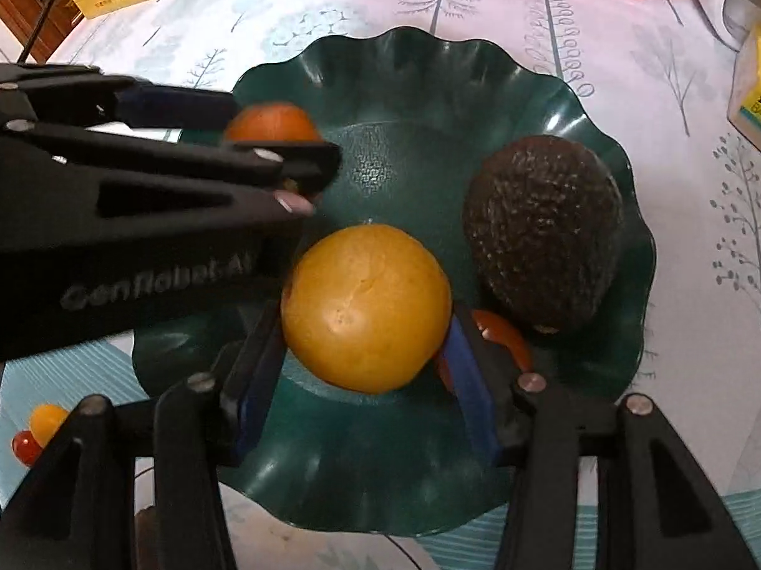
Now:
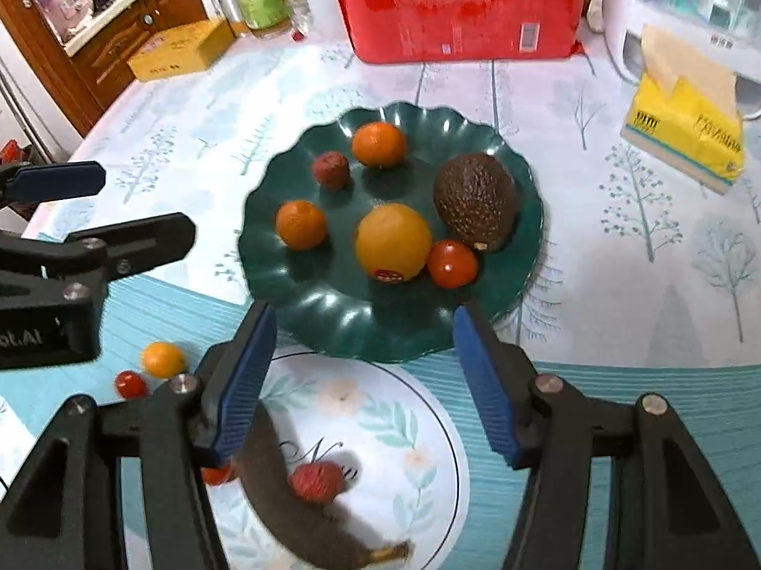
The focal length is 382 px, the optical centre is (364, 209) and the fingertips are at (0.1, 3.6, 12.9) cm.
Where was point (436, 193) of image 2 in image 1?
[472, 211]
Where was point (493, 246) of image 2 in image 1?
[570, 327]
